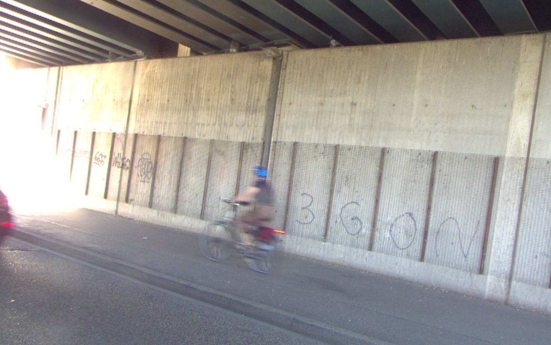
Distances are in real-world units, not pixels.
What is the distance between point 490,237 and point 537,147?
5.32 ft

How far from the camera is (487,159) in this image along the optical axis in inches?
281

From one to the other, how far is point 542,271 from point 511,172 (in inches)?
65.3

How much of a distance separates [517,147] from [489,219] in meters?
1.28

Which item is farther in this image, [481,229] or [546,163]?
[481,229]

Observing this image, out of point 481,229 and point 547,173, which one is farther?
point 481,229

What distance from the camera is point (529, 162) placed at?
6760 millimetres

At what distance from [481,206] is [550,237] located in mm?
1161

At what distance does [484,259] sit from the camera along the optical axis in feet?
22.7

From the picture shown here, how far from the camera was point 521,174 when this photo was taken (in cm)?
683

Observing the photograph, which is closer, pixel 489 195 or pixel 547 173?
pixel 547 173

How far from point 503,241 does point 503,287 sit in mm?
749

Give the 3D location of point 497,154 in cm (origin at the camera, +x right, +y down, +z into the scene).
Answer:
(387, -29, 706)

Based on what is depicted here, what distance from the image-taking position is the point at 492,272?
22.6ft

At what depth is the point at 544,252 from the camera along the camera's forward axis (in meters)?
6.45

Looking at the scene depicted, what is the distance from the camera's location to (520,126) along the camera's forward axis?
6.95 metres

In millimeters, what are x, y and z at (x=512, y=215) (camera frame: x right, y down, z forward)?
(4062, 710, 6837)

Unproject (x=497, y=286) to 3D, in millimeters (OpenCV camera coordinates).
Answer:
(3817, 1876, 6814)

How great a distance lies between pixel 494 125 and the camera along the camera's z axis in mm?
7152

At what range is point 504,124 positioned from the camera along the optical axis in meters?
7.06

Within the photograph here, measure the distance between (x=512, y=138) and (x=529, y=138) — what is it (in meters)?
0.25
